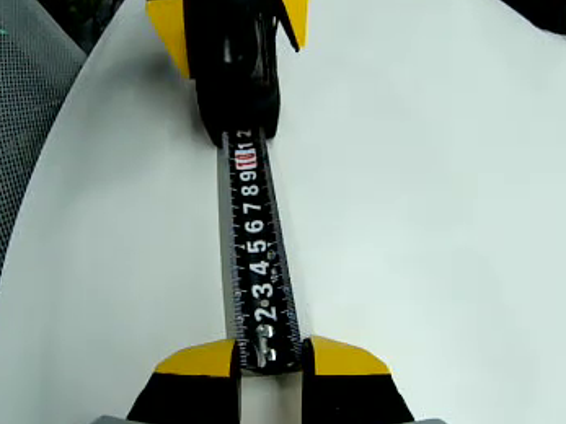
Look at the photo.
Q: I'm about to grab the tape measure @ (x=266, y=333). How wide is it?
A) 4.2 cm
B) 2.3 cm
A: B
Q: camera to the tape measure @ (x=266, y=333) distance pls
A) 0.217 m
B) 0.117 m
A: B
